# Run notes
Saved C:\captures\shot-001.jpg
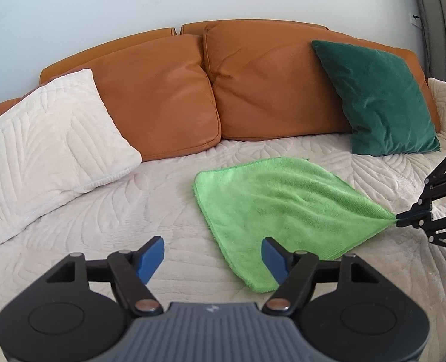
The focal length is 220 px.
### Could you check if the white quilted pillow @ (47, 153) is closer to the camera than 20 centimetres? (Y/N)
N.

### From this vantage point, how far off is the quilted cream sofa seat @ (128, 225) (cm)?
31 centimetres.

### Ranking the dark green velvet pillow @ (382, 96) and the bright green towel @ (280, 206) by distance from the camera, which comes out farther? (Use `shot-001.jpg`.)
The dark green velvet pillow.

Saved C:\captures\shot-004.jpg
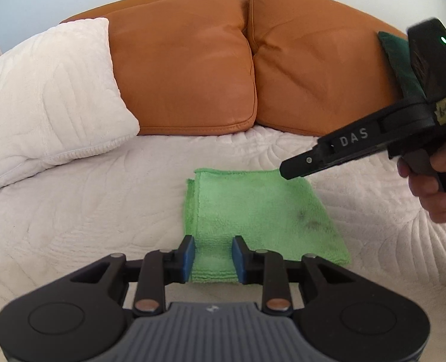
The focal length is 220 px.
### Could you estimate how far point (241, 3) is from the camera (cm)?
44 centimetres.

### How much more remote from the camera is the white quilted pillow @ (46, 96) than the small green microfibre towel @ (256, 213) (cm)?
3 centimetres.

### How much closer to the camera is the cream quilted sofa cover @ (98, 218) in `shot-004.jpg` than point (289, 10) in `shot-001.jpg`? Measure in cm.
50 centimetres.

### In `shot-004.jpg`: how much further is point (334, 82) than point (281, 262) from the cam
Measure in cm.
30 centimetres.

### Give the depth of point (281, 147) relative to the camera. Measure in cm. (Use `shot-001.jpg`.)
51 centimetres.

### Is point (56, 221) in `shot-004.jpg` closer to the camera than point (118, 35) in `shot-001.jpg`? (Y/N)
Y.

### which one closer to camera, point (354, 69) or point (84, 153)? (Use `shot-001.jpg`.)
Point (84, 153).

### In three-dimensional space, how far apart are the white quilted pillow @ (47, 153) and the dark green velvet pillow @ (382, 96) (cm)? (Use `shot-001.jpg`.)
75 centimetres.

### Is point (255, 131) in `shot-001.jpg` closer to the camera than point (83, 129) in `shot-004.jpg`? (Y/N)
N.

